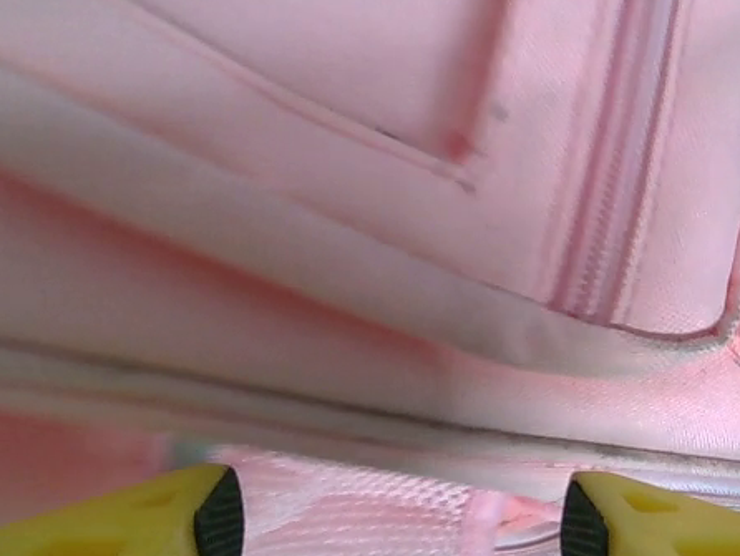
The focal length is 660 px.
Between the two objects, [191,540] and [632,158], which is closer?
[191,540]

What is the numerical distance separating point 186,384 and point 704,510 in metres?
0.07

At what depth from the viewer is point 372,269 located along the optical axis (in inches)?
3.74

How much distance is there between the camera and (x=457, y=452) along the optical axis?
0.12m

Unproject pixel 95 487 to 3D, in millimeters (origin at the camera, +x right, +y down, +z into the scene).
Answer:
(-42, 32, 102)

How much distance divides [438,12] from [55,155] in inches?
2.33

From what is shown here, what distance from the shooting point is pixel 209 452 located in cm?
10.8

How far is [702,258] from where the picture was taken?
0.12 meters

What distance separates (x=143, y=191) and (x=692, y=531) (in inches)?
3.02

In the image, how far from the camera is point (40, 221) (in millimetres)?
85

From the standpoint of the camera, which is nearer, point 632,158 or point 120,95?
point 120,95

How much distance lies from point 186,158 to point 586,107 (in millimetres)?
66

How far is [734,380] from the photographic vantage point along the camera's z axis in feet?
0.45

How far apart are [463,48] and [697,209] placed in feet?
0.18

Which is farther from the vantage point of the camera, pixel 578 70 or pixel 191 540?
pixel 578 70

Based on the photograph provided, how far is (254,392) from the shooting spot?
9.9 centimetres

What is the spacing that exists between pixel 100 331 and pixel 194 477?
0.076 feet

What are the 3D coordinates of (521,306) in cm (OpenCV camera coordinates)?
(2.5, 0.5, 10.5)

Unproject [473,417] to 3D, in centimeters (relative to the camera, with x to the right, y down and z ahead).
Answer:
(1.8, 2.4, 11.4)

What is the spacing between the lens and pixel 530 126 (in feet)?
0.34

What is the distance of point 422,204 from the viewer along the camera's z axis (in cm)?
9.8
